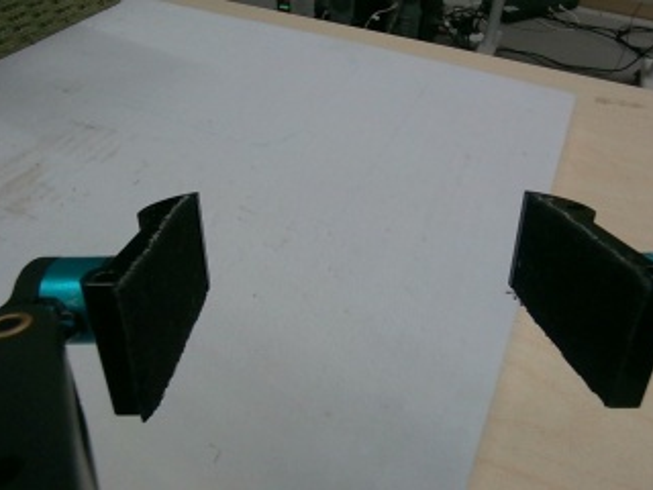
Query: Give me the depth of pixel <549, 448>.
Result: The distance from the camera to pixel <549, 448> is 21.4 centimetres.
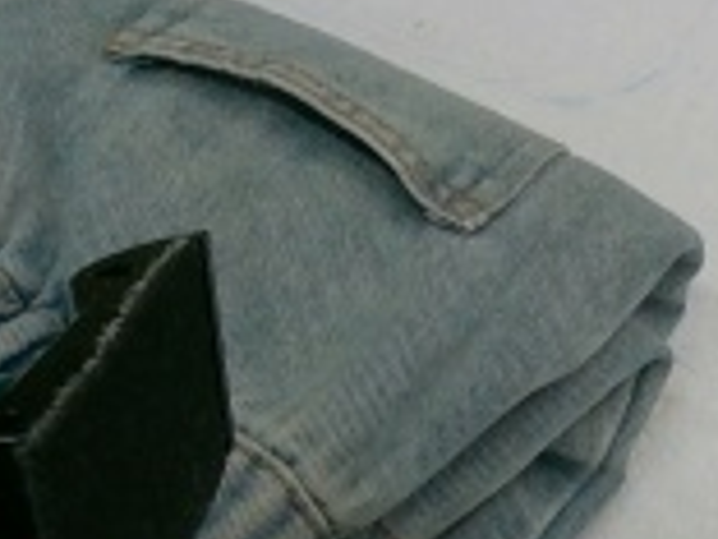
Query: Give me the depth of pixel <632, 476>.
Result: The distance from the camera to pixel <632, 476> is 21.1 centimetres.
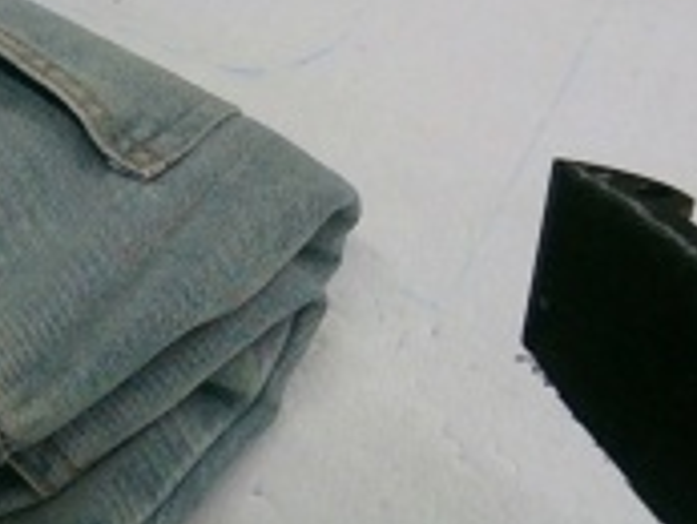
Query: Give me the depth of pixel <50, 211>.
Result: The distance from the camera to pixel <50, 211> is 18.0 centimetres.
